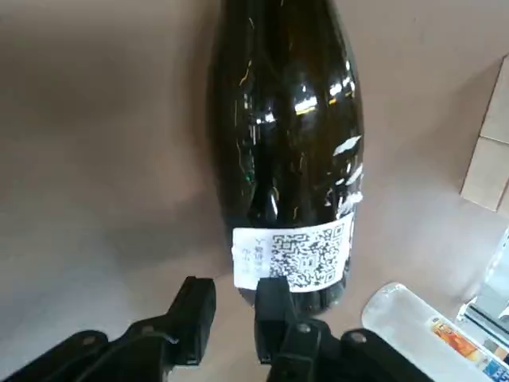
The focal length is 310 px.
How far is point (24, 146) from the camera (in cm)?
14.4
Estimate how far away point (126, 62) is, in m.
0.151
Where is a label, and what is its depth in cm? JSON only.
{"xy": [301, 253], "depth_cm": 16.5}
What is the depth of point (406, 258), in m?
0.452
